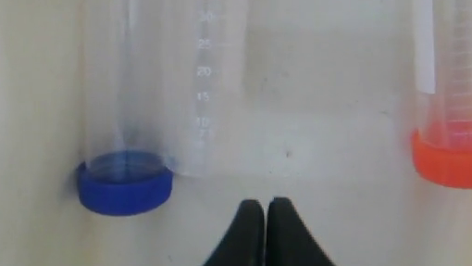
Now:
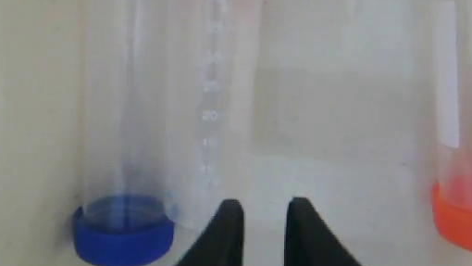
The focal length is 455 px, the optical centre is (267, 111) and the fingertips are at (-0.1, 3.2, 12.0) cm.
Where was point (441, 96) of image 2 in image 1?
[419, 48]
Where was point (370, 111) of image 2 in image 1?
[354, 65]
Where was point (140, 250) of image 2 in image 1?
[141, 198]
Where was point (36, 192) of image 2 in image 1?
[42, 146]
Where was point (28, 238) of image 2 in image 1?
[36, 188]
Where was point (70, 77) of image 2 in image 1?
[69, 41]
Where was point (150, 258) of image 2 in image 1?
[152, 205]
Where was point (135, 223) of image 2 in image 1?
[136, 175]
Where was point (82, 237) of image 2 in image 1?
[87, 189]
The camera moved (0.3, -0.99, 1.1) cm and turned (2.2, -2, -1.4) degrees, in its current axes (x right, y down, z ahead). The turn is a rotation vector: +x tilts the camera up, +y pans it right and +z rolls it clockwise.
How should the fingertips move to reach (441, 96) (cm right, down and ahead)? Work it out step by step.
Match in image 1: (419, 48)
Lens distortion: small
Corrected for the turn = (419, 48) rotated by (-2.2, 2, 1.4) degrees = (437, 69)
Parallax in y = 69 − 96 = -27 px
Pixels from centre = 69 − 111 = -42 px
Depth = (focal length × move down − pixels from centre × move ahead) ÷ parallax = (455 × (-0.99) − (-42) × 1.1) ÷ (-27) = (-450.45 − (-46.2)) ÷ (-27) = -404.25 ÷ (-27) = 15.0 cm
Right of the camera = (x − centre x) × depth ÷ focal length = (441 − 267) × 15.0 ÷ 455 = 5.7 cm
Down from the camera = (y − centre y) × depth ÷ focal length = (96 − 111) × 15.0 ÷ 455 = -0.5 cm
Offset = (right, down, depth) − fingertips = (5.7, -0.5, 15.0) − (-0.1, 3.2, 12.0) = (5.8, -3.7, 3.0) cm
Between the fingers? no
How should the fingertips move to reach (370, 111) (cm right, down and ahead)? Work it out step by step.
Match in image 1: (354, 65)
Lens distortion: small
Corrected for the turn = (354, 65) rotated by (-2.2, 2, 1.4) degrees = (371, 85)
Parallax in y = 85 − 111 = -26 px
Pixels from centre = 85 − 111 = -26 px
Depth = (focal length × move down − pixels from centre × move ahead) ÷ parallax = (455 × (-0.99) − (-26) × 1.1) ÷ (-26) = (-450.45 − (-28.6)) ÷ (-26) = -421.85 ÷ (-26) = 16.2 cm
Right of the camera = (x − centre x) × depth ÷ focal length = (370 − 267) × 16.2 ÷ 455 = 3.7 cm
Down from the camera = (y − centre y) × depth ÷ focal length = (111 − 111) × 16.2 ÷ 455 = 0.0 cm
Offset = (right, down, depth) − fingertips = (3.7, 0.0, 16.2) − (-0.1, 3.2, 12.0) = (3.8, -3.2, 4.2) cm
Between the fingers? no
